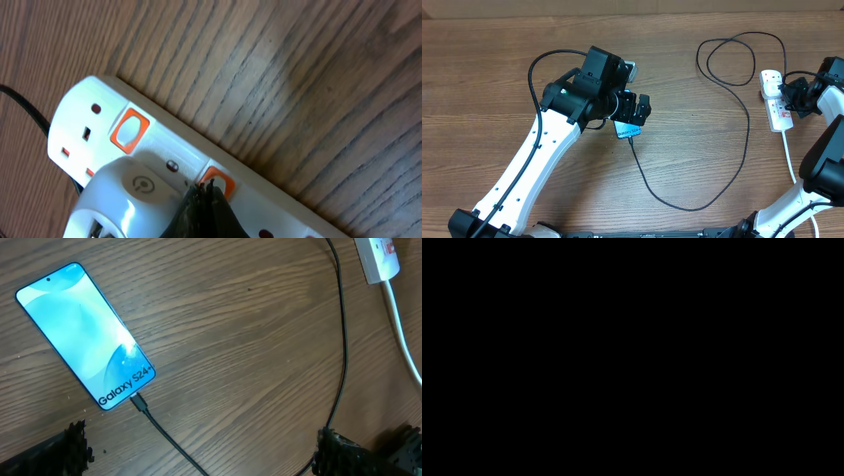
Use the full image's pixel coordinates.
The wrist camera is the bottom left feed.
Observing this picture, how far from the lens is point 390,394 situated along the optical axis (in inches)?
18.55

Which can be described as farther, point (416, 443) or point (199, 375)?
point (416, 443)

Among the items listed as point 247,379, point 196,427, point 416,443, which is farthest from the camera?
point 416,443

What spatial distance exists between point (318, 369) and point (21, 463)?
40.8 centimetres

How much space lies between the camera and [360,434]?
441mm

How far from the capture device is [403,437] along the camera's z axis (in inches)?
18.19

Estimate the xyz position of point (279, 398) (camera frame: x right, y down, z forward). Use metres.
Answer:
(0.103, 0.063, 0.375)

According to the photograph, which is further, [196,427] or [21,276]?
[196,427]

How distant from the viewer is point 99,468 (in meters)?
0.281

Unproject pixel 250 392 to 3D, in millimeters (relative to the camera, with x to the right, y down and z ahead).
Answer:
(56, 51, 356)

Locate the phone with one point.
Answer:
(86, 335)

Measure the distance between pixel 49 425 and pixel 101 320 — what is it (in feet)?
0.418

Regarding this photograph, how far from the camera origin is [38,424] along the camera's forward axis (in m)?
0.257

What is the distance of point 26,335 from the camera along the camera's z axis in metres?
0.253

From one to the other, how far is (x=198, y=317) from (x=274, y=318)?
12.0cm

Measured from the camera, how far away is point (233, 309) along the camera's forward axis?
13.58 inches

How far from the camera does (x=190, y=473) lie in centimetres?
32.3

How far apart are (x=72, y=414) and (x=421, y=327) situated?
0.635 meters
